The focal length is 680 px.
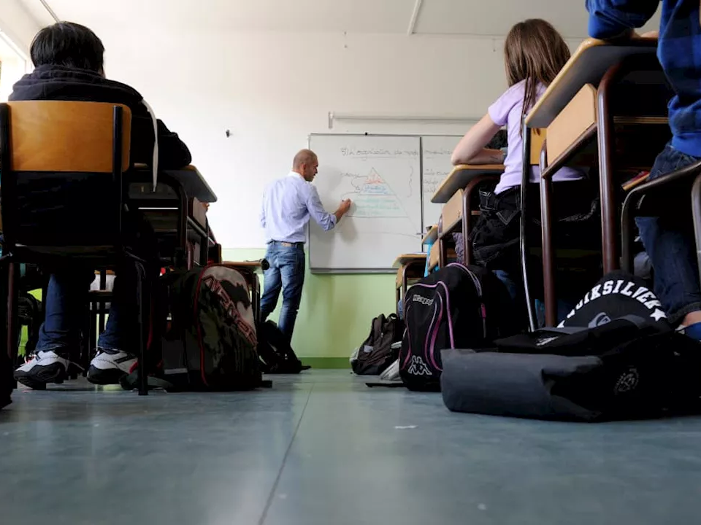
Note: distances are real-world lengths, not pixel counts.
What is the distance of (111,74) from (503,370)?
5447 mm

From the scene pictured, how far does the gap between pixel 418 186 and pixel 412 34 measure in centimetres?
134

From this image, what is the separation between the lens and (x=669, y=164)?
4.01 ft

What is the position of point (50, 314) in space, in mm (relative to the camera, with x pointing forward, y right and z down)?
(2272, -997, 173)

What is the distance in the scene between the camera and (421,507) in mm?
488

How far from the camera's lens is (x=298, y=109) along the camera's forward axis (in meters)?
5.73

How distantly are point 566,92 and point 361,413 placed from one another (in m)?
0.94

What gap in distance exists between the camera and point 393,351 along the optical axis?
3318 mm

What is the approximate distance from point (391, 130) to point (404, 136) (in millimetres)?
124

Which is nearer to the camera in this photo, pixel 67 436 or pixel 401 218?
pixel 67 436

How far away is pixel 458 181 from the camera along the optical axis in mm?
2561

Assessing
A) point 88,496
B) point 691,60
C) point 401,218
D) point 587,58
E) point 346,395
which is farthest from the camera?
point 401,218

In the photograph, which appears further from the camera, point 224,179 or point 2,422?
point 224,179

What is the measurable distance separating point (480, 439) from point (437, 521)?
16.3 inches

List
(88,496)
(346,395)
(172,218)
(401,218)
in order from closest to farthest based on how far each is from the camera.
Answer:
(88,496) → (346,395) → (172,218) → (401,218)

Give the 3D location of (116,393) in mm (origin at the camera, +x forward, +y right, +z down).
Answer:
(1856, -635, 356)

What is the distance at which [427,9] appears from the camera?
5425 millimetres

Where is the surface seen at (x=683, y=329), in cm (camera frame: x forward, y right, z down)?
(130, 64, 13)

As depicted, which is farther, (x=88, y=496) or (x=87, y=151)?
(x=87, y=151)

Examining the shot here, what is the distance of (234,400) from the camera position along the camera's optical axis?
1.55 meters

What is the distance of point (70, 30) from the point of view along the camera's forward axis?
2142mm

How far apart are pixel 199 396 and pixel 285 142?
422 cm

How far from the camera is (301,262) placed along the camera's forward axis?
16.9 feet
